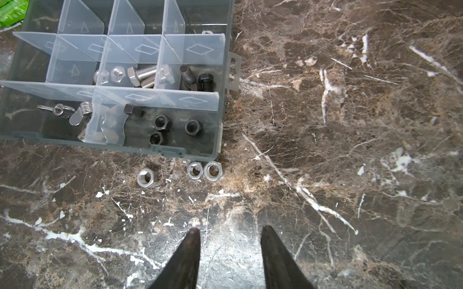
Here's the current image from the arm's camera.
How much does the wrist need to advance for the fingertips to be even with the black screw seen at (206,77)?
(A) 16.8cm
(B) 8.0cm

A

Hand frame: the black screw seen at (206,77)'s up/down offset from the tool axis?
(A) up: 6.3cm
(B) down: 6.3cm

A

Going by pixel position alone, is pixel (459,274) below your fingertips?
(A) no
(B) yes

B

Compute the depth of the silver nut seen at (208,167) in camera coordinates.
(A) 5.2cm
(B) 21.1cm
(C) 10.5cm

B

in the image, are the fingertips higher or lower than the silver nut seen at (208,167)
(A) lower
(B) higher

A

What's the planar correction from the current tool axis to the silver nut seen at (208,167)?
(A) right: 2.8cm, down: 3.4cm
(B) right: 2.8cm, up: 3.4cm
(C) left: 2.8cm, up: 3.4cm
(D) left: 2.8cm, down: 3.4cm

D

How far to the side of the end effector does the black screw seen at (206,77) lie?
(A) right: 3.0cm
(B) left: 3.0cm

B

